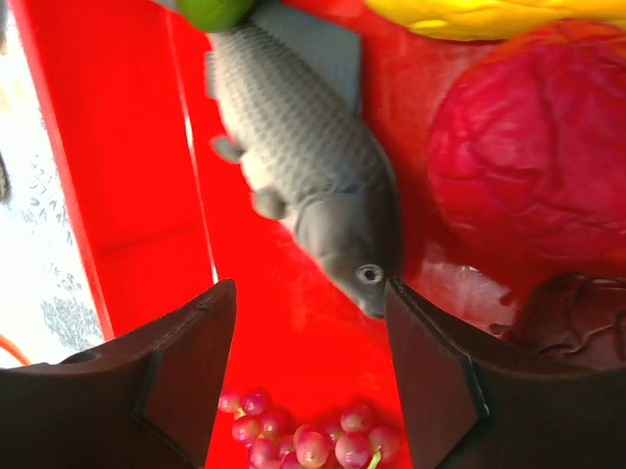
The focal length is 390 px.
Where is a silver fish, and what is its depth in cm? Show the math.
Pixel: (303, 147)
Edges: (259, 214), (357, 116)
Span in the image = √((357 - 259)² + (214 - 116)²) = 139 px
Real span ≈ 6.0 cm
Distance = focal length × real span / span in the image = 390 × 6.0 / 139 = 16.8 cm
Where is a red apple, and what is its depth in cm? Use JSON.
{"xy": [537, 147], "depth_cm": 8.7}
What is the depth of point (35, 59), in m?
0.18
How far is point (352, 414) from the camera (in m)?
0.22
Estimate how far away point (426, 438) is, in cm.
9.4
